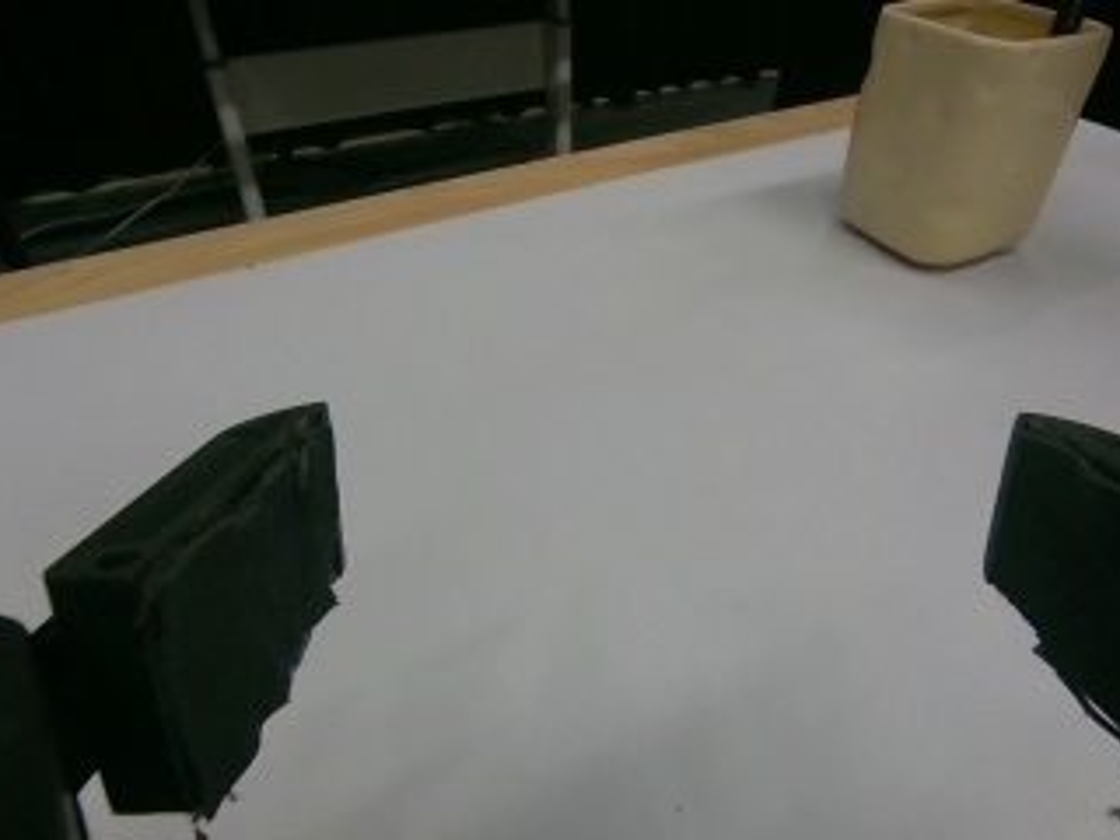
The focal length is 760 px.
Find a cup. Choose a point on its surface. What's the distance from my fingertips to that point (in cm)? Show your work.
Where the fingertips would meet: at (659, 471), depth ≈ 11.4 cm
Cup: at (964, 134), depth ≈ 34.4 cm
Forward = object depth - fingertip depth = 34.4 - 11.4 = 23.0 cm
Right of the fingertips ≈ 15.8 cm
Down from the fingertips ≈ -13.8 cm
Distance = √(forward² + right² + down²) = √(23.0² + 15.8² + (-13.8)²) = 31.1 cm
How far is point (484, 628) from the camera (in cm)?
22.2
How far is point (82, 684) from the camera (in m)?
0.06
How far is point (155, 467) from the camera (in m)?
0.27
